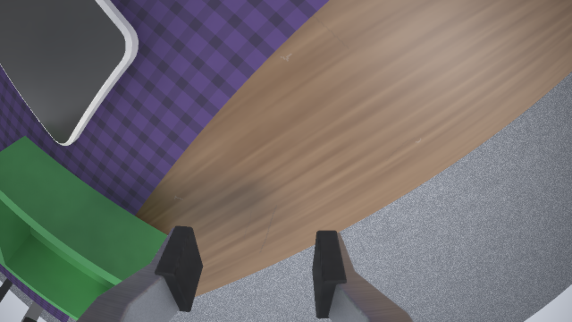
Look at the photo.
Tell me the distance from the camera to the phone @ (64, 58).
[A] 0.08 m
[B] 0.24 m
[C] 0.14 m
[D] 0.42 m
A
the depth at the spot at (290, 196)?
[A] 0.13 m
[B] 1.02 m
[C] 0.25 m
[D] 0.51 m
A
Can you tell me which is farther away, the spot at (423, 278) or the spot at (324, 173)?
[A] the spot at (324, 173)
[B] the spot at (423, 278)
B
